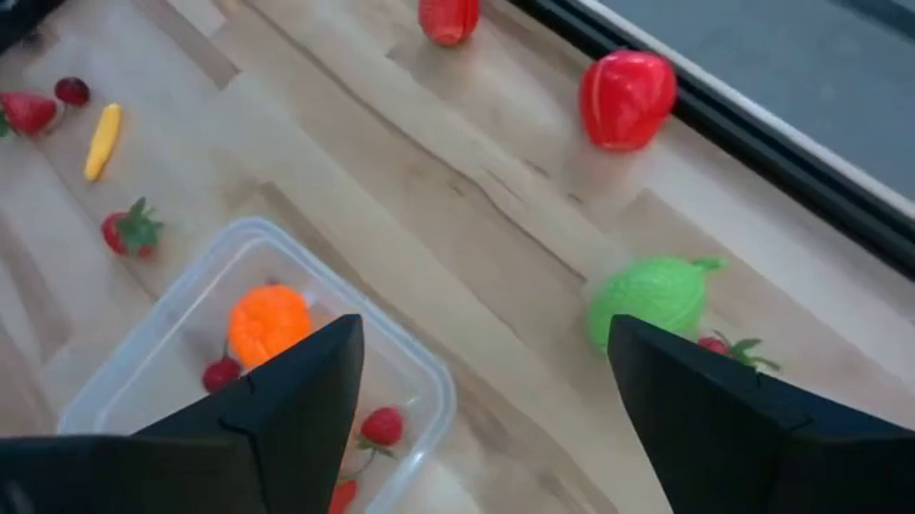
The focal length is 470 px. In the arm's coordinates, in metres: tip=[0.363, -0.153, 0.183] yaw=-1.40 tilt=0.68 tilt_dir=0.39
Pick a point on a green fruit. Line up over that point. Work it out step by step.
Green fruit: at (655, 291)
Where the gripper would land: (524, 376)
Offset right in the image ≈ 0.073 m
Offset up in the image ≈ 0.042 m
Image right, in the arm's axes = (cos(yaw), sin(yaw)) = (cos(-1.40), sin(-1.40)) = (0.170, -0.985)
Image up, in the arm's axes = (-sin(yaw), cos(yaw)) = (0.985, 0.170)
Move = offset right × image right + offset up × image up = 0.073 × (0.170, -0.985) + 0.042 × (0.985, 0.170) = (0.054, -0.065) m
New position = tip + move = (0.363, -0.153) + (0.054, -0.065) = (0.417, -0.218) m
Distance to move = √(0.054² + (-0.065)²) = 0.085 m
Lined up before the move (within 0.02 m)? 0.085 ≥ 0.02, so no
